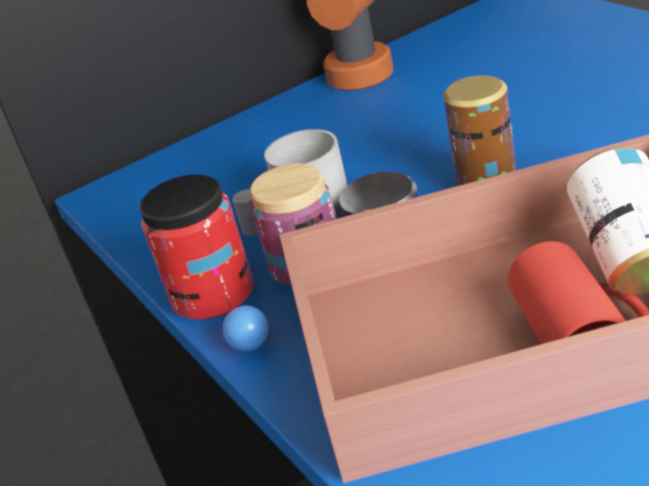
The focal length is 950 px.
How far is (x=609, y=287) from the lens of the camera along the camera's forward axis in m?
0.83

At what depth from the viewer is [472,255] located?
0.95 metres

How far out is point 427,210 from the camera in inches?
36.25

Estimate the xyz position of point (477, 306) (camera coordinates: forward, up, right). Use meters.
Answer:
(0.882, -0.059, 0.142)

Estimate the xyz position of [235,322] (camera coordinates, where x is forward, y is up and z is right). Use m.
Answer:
(0.878, -0.074, -0.083)

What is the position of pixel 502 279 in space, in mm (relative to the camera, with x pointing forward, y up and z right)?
(907, -35, 170)

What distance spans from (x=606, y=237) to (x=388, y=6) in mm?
753

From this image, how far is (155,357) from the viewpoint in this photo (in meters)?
1.45

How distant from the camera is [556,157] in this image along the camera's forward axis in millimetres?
1074

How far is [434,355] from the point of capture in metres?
0.84

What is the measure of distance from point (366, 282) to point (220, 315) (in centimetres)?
15.1

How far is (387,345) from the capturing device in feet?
2.83

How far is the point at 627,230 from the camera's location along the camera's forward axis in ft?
2.55

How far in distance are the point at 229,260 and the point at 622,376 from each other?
0.39 meters

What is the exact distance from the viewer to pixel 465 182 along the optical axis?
102.4 centimetres

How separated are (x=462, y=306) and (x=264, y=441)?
84.1cm
